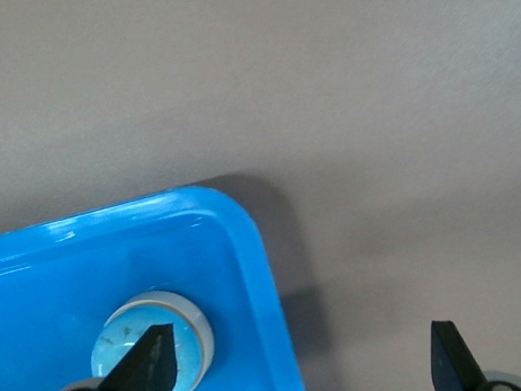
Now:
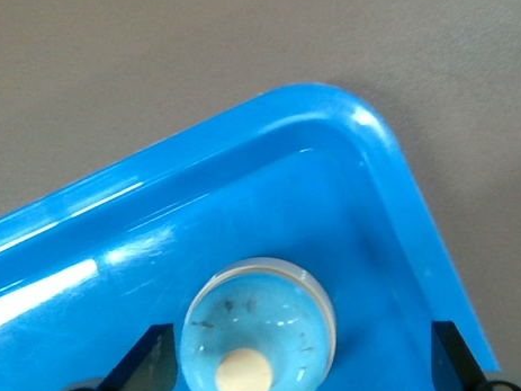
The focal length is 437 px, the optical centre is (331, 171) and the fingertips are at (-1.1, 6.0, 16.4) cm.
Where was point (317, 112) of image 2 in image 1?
[208, 210]
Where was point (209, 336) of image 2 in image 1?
[109, 351]
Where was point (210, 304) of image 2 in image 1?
[116, 328]
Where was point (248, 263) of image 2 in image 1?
[151, 296]
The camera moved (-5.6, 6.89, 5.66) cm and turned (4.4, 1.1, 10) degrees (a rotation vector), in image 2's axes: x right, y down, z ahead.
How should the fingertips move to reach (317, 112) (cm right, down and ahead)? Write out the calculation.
In image 1: (208, 210)
Lens distortion: small
Corrected for the turn = (208, 210) rotated by (-4.4, -1.1, -10) degrees = (209, 266)
Shift in y = 266 − 112 = 154 px
Pixels from centre = 266 − 171 = 95 px
Depth = (focal length × move down − pixels from centre × move ahead) ÷ shift = (437 × 6.89 − 95 × 5.66) ÷ 154 = (3010.93 − 537.7) ÷ 154 = 2473.23 ÷ 154 = 16.1 cm
Right of the camera = (x − centre x) × depth ÷ focal length = (317 − 331) × 16.1 ÷ 437 = -0.5 cm
Down from the camera = (y − centre y) × depth ÷ focal length = (112 − 171) × 16.1 ÷ 437 = -2.2 cm
Offset = (right, down, depth) − fingertips = (-0.5, -2.2, 16.1) − (-1.1, 6.0, 16.4) = (0.6, -8.2, -0.3) cm
Would closing now pinch that exact spot? no
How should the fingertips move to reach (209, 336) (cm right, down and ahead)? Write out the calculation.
In image 1: (109, 351)
Lens distortion: small
Corrected for the turn = (109, 351) rotated by (-4.4, -1.1, -10) degrees = (129, 432)
Shift in y = 432 − 336 = 96 px
Pixels from centre = 432 − 171 = 261 px
Depth = (focal length × move down − pixels from centre × move ahead) ÷ shift = (437 × 6.89 − 261 × 5.66) ÷ 96 = (3010.93 − 1477.26) ÷ 96 = 1533.67 ÷ 96 = 16.0 cm
Right of the camera = (x − centre x) × depth ÷ focal length = (209 − 331) × 16.0 ÷ 437 = -4.5 cm
Down from the camera = (y − centre y) × depth ÷ focal length = (336 − 171) × 16.0 ÷ 437 = 6.0 cm
Offset = (right, down, depth) − fingertips = (-4.5, 6.0, 16.0) − (-1.1, 6.0, 16.4) = (-3.4, 0.0, -0.4) cm
Would closing now pinch that exact spot? maybe
